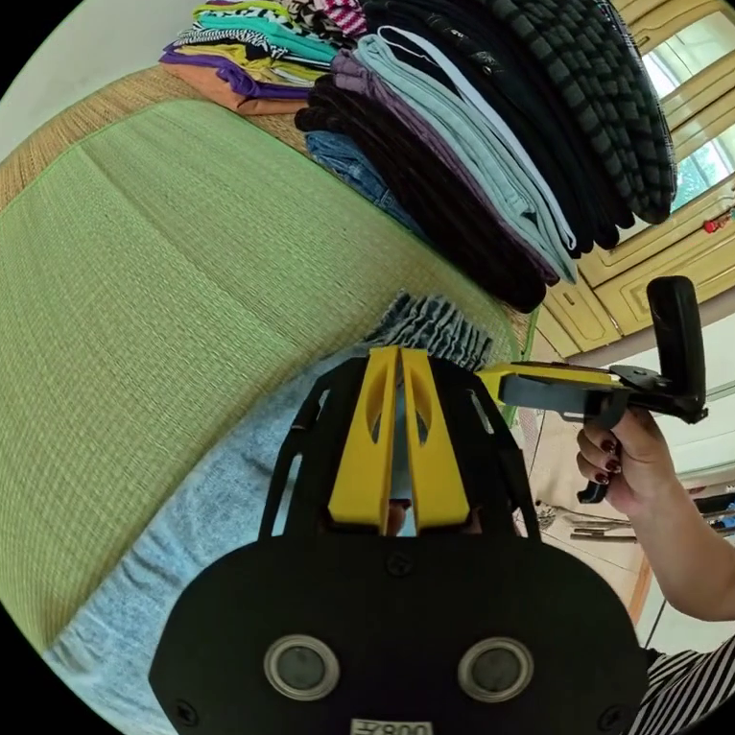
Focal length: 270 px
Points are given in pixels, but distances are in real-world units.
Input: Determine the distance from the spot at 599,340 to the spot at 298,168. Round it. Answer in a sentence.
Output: The distance of the spot at 599,340 from the spot at 298,168 is about 160 centimeters.
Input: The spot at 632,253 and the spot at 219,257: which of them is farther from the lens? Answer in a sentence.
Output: Of the spot at 632,253 and the spot at 219,257, the one farther from the camera is the spot at 632,253.
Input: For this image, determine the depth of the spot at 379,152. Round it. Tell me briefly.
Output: The spot at 379,152 sits 26 centimeters from the camera.
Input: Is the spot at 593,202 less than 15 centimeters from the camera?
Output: no
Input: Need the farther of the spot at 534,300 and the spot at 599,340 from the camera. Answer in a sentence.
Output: Ranking the spot at 534,300 and the spot at 599,340 by depth, the farther comes out as the spot at 599,340.
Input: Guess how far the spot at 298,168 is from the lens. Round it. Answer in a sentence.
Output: In camera coordinates, the spot at 298,168 has a depth of 29 centimeters.
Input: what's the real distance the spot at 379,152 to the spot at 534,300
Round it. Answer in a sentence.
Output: Between the spot at 379,152 and the spot at 534,300, the distance is 27 centimeters.
